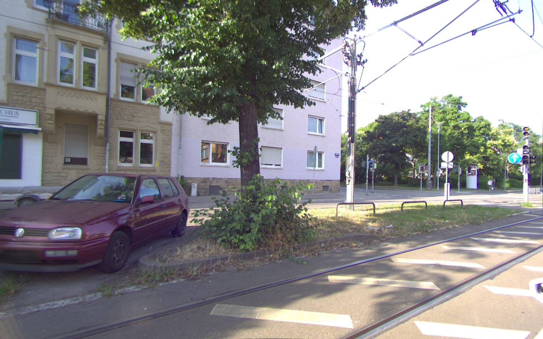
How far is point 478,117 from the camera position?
34.9 metres

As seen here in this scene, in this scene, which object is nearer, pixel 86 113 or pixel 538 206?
pixel 86 113

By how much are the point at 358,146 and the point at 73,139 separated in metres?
44.4

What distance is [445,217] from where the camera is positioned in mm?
9453

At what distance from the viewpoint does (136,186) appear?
487cm

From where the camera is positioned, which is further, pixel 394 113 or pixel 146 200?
pixel 394 113

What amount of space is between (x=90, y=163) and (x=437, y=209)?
54.6 ft

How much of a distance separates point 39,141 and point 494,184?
6391 centimetres

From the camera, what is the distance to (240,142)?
18.5 ft

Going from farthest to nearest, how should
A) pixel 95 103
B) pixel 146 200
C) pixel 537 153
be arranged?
pixel 537 153
pixel 95 103
pixel 146 200

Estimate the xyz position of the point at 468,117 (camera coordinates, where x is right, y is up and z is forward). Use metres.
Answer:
(24.50, 6.60, 35.07)

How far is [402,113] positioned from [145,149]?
115 feet

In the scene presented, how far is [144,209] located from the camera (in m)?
4.89

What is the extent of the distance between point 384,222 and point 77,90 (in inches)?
572

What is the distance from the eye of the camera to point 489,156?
47824 millimetres

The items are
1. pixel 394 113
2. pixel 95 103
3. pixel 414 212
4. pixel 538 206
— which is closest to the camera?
pixel 414 212

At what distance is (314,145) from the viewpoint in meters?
21.4

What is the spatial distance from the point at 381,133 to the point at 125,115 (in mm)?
37616

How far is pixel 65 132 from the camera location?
1398 cm

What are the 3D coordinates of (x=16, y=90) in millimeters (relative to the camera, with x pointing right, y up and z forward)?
(-11763, 3552, 12751)

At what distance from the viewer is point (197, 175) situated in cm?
1774

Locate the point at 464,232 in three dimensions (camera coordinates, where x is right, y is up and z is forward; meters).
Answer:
(5.18, -1.60, 7.57)

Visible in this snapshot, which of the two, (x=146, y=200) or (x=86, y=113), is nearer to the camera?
(x=146, y=200)
